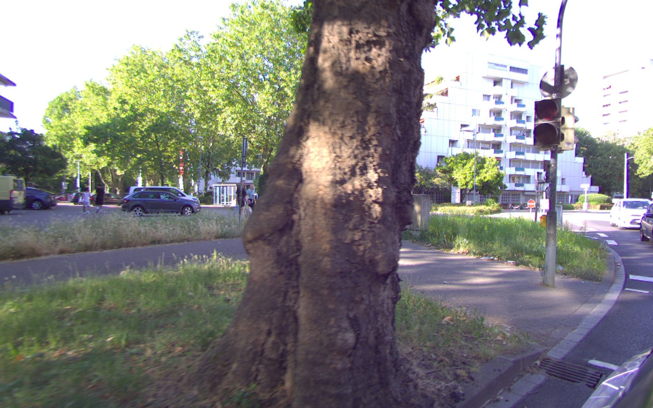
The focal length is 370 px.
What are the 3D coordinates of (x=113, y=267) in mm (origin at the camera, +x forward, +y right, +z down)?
(6303, -3698, 1062)

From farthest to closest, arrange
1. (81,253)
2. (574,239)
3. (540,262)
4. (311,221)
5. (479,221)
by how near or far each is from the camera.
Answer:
1. (479,221)
2. (574,239)
3. (540,262)
4. (81,253)
5. (311,221)

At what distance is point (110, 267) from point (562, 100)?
817 cm

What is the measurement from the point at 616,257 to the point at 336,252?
665cm

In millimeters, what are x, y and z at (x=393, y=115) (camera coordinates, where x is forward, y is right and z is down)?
(2457, 449, -567)

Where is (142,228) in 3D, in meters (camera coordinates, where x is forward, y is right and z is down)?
(8.95, -4.54, 0.57)

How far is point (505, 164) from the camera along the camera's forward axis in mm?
64805

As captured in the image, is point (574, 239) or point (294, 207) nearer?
point (294, 207)

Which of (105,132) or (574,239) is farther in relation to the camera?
(105,132)

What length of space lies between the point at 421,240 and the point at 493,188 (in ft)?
202

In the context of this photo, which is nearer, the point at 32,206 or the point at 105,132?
the point at 32,206

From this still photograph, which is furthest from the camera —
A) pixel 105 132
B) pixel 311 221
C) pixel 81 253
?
pixel 105 132

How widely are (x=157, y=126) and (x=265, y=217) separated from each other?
1283 inches

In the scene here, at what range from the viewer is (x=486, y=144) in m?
65.6

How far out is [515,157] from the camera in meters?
67.9

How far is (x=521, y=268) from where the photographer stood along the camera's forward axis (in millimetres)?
7744

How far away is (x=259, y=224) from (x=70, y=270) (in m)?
5.37

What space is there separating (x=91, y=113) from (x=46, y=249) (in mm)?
54266

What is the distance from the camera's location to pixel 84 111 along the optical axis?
5239 cm

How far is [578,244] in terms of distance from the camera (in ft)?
32.7

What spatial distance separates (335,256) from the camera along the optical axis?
27.1 feet

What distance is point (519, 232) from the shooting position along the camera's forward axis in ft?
35.8

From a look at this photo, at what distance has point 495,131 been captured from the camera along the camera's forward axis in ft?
209
